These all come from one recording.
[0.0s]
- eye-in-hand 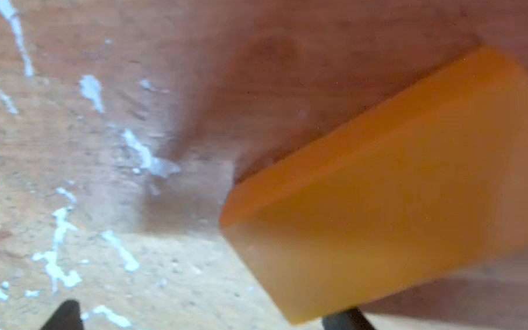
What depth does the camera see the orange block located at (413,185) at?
0.08 m
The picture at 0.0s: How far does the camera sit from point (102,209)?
0.11 m
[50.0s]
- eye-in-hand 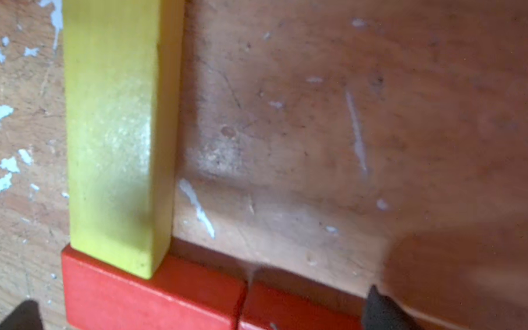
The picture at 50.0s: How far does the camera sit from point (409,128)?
0.10 m
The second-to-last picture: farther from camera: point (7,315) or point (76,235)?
point (7,315)
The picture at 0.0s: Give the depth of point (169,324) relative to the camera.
0.13 m
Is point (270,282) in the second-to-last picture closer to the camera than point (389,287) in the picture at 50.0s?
yes
